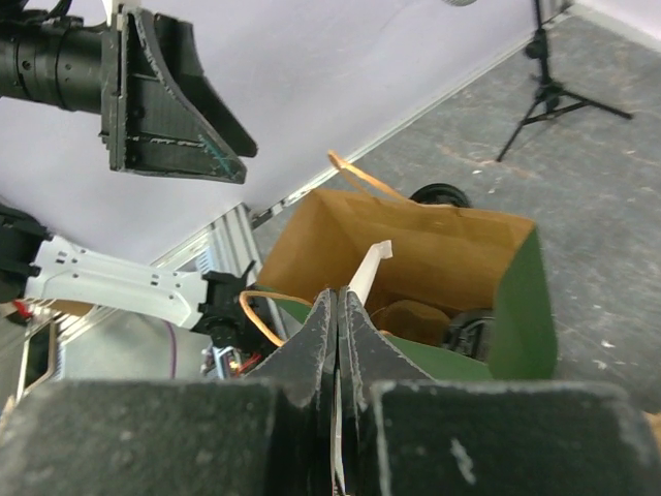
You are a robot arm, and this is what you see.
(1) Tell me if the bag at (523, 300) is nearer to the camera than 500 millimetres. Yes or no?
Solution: yes
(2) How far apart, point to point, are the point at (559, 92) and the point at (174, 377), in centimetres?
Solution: 74.3 centimetres
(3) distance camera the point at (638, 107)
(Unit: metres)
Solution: 0.620 metres
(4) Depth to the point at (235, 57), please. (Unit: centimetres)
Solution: 71.5 centimetres
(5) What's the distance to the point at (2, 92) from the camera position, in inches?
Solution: 12.3 inches
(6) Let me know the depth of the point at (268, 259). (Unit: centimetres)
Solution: 40.7 centimetres
